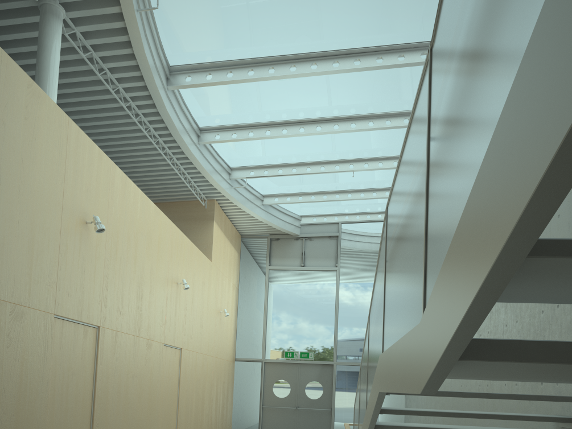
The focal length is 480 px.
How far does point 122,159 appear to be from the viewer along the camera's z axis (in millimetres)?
9368

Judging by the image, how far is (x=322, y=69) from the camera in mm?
7633

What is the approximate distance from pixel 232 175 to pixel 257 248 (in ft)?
11.4

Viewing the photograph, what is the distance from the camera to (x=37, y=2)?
5854mm

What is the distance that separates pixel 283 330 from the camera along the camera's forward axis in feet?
43.1

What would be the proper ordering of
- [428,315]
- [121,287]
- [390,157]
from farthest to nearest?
[390,157], [121,287], [428,315]

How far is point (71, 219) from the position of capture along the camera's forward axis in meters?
5.33

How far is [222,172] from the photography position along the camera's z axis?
34.9ft

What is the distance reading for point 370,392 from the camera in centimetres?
367

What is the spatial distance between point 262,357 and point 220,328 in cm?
208

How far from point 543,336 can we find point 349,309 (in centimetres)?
905

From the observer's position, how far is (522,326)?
4.75 m

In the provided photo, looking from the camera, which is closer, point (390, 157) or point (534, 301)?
point (534, 301)

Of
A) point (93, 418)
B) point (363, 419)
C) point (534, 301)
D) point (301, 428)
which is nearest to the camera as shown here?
point (534, 301)

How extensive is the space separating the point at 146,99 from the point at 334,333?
7.83 m

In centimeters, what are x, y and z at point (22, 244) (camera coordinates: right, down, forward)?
(-237, 27, 447)

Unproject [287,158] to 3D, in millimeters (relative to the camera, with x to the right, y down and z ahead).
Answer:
(35, -1083, 10687)

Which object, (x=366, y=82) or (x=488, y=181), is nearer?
(x=488, y=181)

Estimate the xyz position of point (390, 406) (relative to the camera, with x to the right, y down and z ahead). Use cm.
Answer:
(282, 499, 1212)

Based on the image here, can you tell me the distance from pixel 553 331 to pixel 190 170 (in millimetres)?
7381

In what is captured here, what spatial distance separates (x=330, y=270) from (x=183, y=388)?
6.16 meters

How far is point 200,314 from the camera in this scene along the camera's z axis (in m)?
9.81

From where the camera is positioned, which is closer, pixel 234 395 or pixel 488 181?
pixel 488 181
